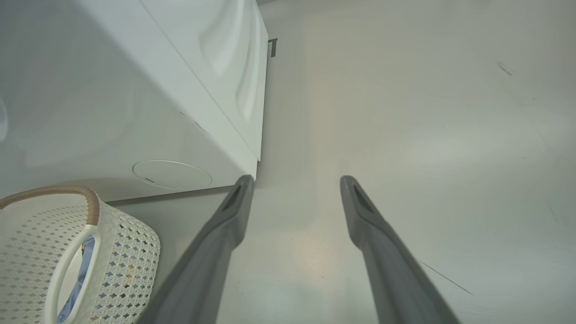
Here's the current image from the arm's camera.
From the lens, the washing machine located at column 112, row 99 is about 21 cm away.
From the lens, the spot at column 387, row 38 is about 54 cm away.
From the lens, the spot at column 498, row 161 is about 32 cm away.
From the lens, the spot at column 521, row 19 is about 45 cm away.
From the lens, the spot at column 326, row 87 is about 50 cm away.
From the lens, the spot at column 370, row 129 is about 42 cm away.
